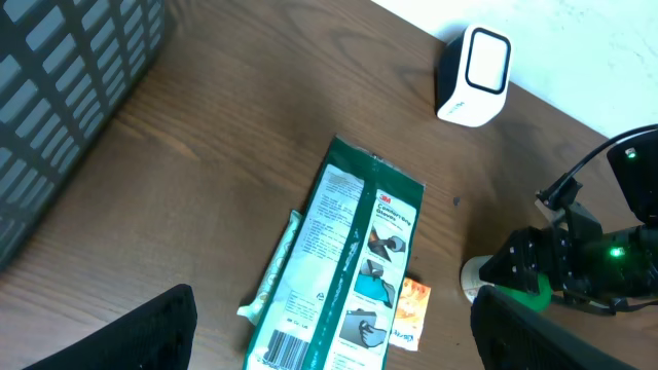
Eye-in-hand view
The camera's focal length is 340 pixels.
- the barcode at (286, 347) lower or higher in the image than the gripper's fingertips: lower
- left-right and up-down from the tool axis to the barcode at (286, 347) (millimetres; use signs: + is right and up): (-41, -198)
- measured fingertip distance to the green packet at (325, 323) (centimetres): 25
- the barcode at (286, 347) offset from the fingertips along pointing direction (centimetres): 14
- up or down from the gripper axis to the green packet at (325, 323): down
